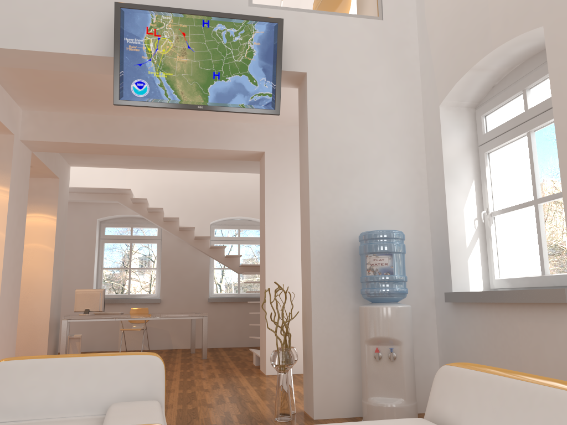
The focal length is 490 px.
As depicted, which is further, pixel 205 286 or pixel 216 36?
pixel 205 286

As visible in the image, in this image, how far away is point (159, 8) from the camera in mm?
4017

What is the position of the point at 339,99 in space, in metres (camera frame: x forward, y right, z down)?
(4.49, 0.51, -1.03)

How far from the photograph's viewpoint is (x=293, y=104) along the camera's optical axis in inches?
245

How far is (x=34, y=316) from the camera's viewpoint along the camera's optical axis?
305 inches

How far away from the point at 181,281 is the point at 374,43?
694cm

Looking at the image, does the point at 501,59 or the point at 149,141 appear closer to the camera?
the point at 501,59

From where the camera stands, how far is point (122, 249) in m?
12.1

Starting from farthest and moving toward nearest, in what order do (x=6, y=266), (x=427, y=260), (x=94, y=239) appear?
(x=94, y=239)
(x=6, y=266)
(x=427, y=260)

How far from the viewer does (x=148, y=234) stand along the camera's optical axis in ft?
40.1

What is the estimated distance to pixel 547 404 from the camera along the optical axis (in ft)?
5.31

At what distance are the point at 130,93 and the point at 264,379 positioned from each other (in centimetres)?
373

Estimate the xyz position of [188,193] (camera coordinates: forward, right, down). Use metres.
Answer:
(10.49, -2.03, -0.41)

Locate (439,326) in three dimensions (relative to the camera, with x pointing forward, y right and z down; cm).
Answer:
(424, 135, 98)

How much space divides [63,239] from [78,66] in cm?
505

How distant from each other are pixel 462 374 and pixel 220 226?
900 cm

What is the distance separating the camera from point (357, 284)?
4.21 metres

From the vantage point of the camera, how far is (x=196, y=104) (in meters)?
4.14

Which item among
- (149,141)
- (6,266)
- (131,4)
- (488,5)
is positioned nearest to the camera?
(488,5)

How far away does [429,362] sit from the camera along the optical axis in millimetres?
4217

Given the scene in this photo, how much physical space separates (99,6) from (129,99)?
0.90 meters

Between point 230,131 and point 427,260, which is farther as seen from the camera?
point 230,131

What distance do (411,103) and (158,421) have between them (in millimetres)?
3595
